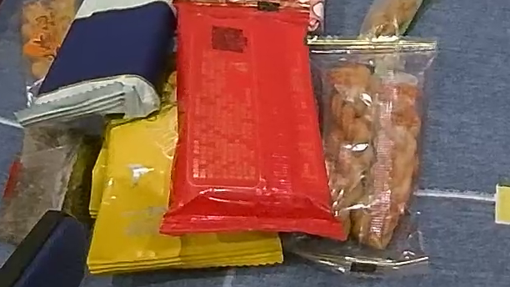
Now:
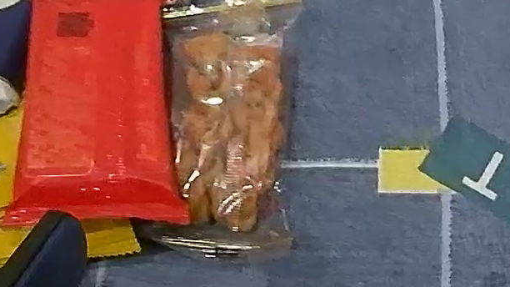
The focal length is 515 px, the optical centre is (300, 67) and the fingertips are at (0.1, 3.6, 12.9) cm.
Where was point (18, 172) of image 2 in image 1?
[179, 179]
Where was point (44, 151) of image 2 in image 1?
[211, 162]
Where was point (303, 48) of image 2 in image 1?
[431, 88]
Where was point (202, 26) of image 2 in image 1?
[347, 57]
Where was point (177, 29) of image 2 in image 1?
[322, 57]
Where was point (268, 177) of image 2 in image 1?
[406, 202]
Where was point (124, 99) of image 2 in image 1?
[285, 119]
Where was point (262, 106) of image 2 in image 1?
[405, 139]
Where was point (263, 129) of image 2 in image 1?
[405, 159]
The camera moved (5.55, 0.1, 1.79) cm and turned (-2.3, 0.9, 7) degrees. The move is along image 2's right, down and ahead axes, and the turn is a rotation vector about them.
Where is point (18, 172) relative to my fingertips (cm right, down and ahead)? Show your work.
Match in image 1: (179, 179)
Lens distortion: too large to triangulate
Estimated depth ≈ 15.2 cm
Right of the camera ≈ -9.5 cm
Down from the camera ≈ 3.5 cm
From the fingertips = (right, down, depth) - fingertips = (-9.5, 3.5, 15.2) - (0.1, 3.6, 12.9) = (-9.6, -0.1, 2.3) cm
If I closed now, would that point be between the fingertips? no
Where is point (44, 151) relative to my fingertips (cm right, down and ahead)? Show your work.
Match in image 1: (211, 162)
Lens distortion: too large to triangulate
Estimated depth ≈ 15.5 cm
Right of the camera ≈ -8.5 cm
Down from the camera ≈ 2.8 cm
From the fingertips = (right, down, depth) - fingertips = (-8.5, 2.8, 15.5) - (0.1, 3.6, 12.9) = (-8.6, -0.8, 2.6) cm
If I closed now, would that point be between the fingertips? no
